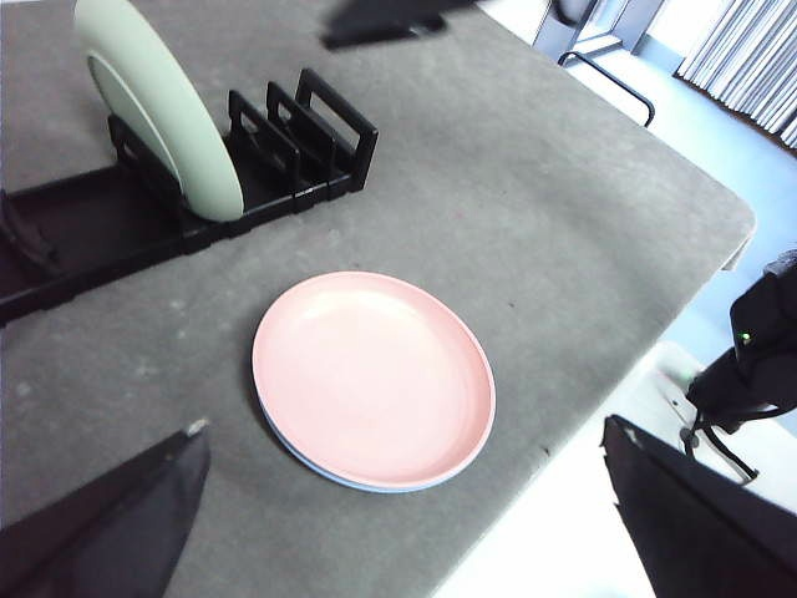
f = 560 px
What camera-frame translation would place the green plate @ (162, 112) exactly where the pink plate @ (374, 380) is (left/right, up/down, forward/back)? right by 135 mm, down by 193 mm, forward by 100 mm
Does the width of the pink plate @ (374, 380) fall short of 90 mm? no
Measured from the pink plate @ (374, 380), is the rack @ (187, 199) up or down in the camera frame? up
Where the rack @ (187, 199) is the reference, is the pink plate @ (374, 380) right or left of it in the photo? right
